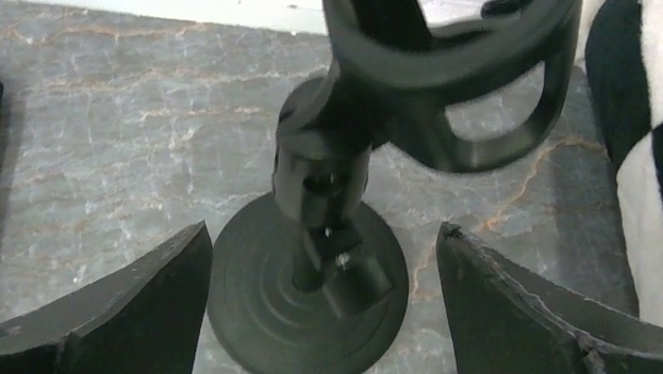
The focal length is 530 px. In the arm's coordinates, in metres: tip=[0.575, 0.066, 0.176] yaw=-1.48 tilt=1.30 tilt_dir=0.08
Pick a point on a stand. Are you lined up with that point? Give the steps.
Stand: pixel (307, 293)
Going straight down, the gripper lands at: (323, 234)
Error right in the image ≈ 0.000 m
Error up in the image ≈ 0.010 m, ignoring height (the point only appears below the landing spot because of the viewpoint)
Image right, in the arm's axes = (cos(yaw), sin(yaw)) = (cos(-1.48), sin(-1.48)) = (0.091, -0.996)
Image up, in the arm's axes = (-sin(yaw), cos(yaw)) = (0.996, 0.091)
Move = error right × image right + error up × image up = 0.000 × (0.091, -0.996) + 0.010 × (0.996, 0.091) = (0.010, 0.001) m
Target = tip + move = (0.575, 0.066) + (0.010, 0.001) = (0.585, 0.067) m
Distance to move = √(0.010² + 0.001²) = 0.010 m
Lined up (within 0.02 m)? 0.010 < 0.02, so yes
